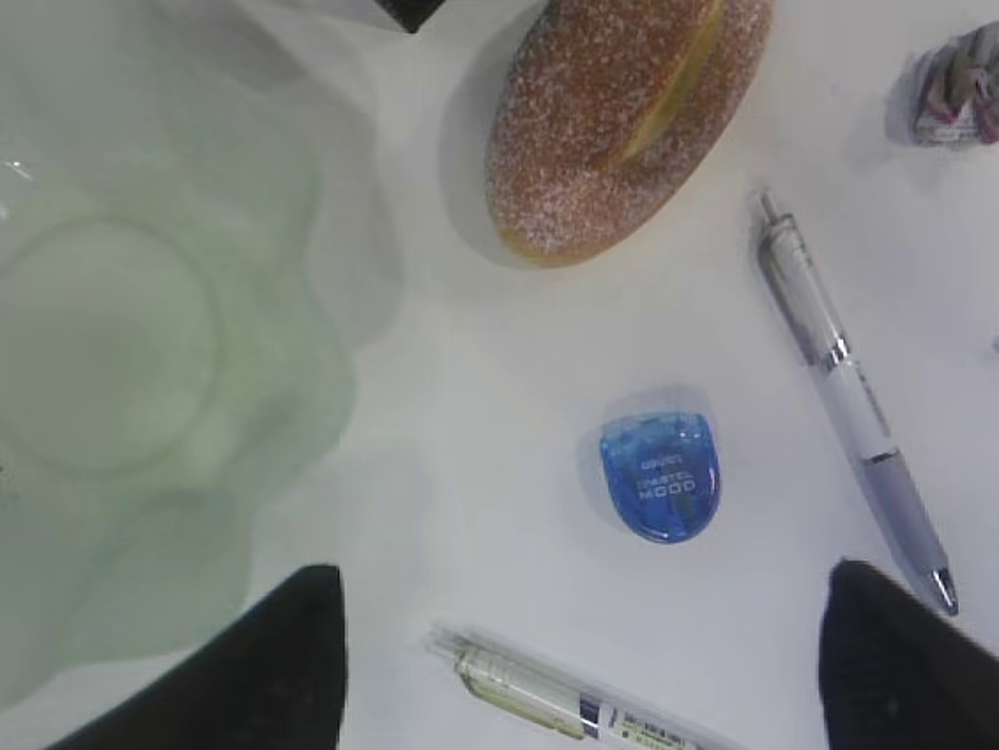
**Question:** left or right of the gripper, the blue pencil sharpener?
**Answer:** It's right for the blue pencil sharpener.

**Question:** how far from the cream pen are the gripper tips right now
(in centimetres) Round it.
**Answer:** The gap is 18 cm.

**Question:** Q: how far are the fingertips from the bread? (in centimetres) Round it.
**Answer:** roughly 16 cm

**Question:** Still short of the blue pencil sharpener after the jaws advance 25 cm straight ahead?
**Answer:** No.

